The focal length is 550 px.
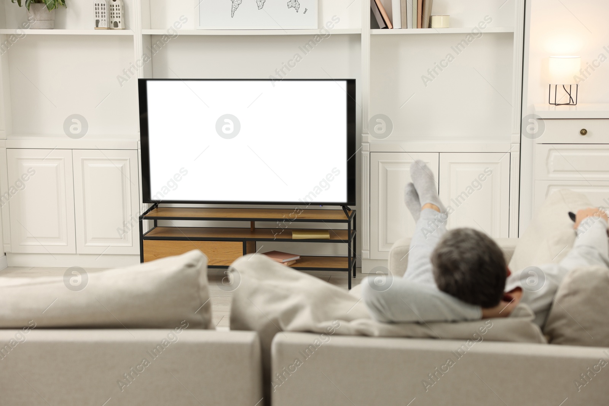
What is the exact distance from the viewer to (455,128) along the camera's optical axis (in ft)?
12.0

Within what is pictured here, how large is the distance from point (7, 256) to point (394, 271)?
2.96m

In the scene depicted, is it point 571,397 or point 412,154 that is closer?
point 571,397

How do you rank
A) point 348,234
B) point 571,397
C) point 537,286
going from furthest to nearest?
point 348,234
point 537,286
point 571,397

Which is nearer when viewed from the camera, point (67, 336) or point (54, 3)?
point (67, 336)

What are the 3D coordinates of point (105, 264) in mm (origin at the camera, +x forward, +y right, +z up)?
(3752, -1369, -424)

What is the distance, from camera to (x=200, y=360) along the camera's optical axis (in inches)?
44.8

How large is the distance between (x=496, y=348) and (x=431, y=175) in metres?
1.10

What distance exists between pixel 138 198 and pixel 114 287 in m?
2.54

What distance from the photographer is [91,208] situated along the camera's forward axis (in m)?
3.65

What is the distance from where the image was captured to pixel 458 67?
11.8 feet

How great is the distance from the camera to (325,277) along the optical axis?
11.9 feet

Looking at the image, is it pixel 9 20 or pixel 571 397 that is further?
pixel 9 20

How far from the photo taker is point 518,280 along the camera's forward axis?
4.60 ft

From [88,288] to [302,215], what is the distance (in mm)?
2306

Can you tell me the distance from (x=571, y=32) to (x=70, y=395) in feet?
11.5

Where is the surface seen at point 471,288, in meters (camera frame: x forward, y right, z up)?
(1.11, 0.34, -0.17)

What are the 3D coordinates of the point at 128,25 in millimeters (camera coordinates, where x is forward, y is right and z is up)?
(3672, -1181, 1192)

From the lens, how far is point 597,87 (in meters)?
3.49

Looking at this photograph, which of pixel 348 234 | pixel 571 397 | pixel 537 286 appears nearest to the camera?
pixel 571 397

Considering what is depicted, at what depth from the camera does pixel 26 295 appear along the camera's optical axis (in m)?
1.19

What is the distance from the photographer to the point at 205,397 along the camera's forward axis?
115cm

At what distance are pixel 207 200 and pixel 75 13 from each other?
1.60 metres
